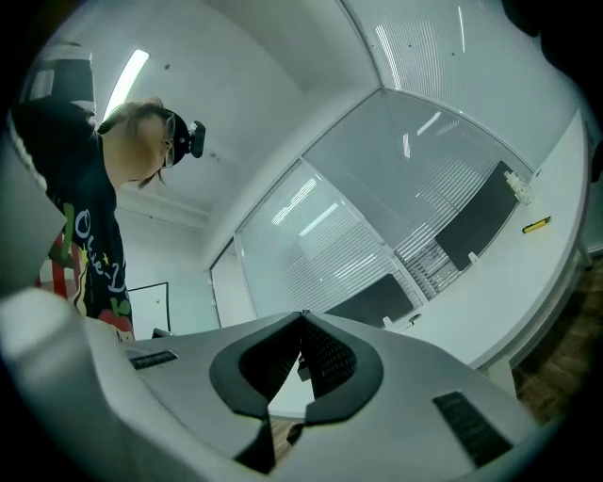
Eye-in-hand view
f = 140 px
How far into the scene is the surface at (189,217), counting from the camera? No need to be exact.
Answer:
Somewhere near 8 feet.
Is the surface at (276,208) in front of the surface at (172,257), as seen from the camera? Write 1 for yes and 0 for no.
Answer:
1
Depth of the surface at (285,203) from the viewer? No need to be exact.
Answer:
Estimated at 4 feet.
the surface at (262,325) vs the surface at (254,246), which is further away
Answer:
It's the surface at (254,246).
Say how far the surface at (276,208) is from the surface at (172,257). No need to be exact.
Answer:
Just about 6 feet.
